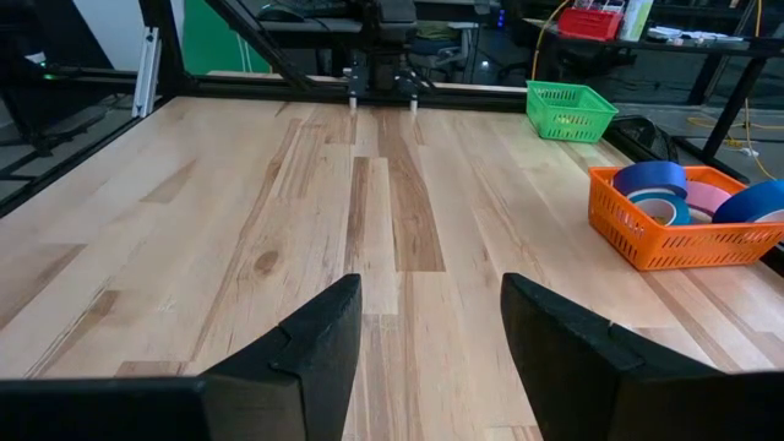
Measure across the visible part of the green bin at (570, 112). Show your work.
True span ≈ 13.6 cm
Edge pixels: (527, 108), (612, 116)
Apparent span = √((612 − 527)² + (116 − 108)²) = 85 px
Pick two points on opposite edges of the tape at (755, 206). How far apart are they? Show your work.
True span ≈ 2.9 cm
Edge pixels: (748, 188), (748, 221)
Apparent span = 221 − 188 = 33 px
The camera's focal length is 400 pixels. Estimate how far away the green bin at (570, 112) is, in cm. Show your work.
Depth = focal length × true span ÷ apparent span = 400 × 13.6 ÷ 85 = 64.0 cm
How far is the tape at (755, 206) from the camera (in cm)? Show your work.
Depth = focal length × true span ÷ apparent span = 400 × 2.9 ÷ 33 = 35.2 cm
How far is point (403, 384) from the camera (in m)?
0.250
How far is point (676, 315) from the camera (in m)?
0.317
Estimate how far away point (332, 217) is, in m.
0.402
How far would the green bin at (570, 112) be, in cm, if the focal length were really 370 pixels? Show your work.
Depth = focal length × true span ÷ apparent span = 370 × 13.6 ÷ 85 = 59.2 cm
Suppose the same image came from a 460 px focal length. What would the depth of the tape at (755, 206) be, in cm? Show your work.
Depth = focal length × true span ÷ apparent span = 460 × 2.9 ÷ 33 = 40.4 cm
